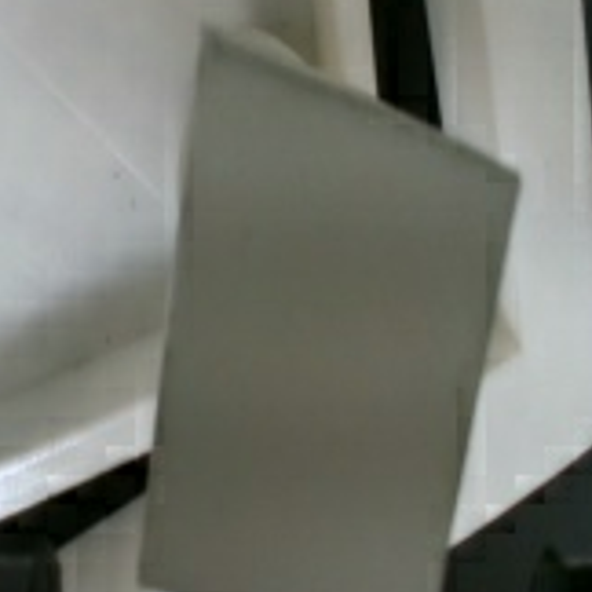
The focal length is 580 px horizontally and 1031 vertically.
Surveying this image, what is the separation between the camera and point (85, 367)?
0.458ft

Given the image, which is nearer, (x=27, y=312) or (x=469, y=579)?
(x=27, y=312)

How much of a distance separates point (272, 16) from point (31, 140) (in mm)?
58

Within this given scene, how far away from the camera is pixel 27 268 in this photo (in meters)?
0.134

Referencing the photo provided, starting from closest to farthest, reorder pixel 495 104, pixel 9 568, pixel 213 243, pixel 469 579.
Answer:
pixel 213 243 < pixel 9 568 < pixel 495 104 < pixel 469 579

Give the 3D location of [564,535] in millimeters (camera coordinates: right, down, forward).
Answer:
(77, 39, 173)

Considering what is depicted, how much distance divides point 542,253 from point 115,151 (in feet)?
0.314

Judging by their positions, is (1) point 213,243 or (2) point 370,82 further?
(2) point 370,82

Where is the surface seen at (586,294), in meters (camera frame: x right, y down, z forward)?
(0.062, 0.000, 0.130)

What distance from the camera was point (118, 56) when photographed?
13.0 centimetres

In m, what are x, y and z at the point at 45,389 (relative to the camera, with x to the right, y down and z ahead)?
(-0.061, 0.013, 0.138)

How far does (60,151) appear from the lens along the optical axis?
5.18 inches

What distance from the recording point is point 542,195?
124 mm

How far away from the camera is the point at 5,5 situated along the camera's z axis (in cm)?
12.5

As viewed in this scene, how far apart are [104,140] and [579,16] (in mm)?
102

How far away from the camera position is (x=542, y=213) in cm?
12.5

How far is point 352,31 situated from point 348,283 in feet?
0.290

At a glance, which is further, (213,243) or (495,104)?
(495,104)

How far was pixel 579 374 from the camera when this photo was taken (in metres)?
0.132

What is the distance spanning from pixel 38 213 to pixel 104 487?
0.042 m

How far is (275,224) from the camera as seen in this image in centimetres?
5.2

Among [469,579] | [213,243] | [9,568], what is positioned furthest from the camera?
[469,579]
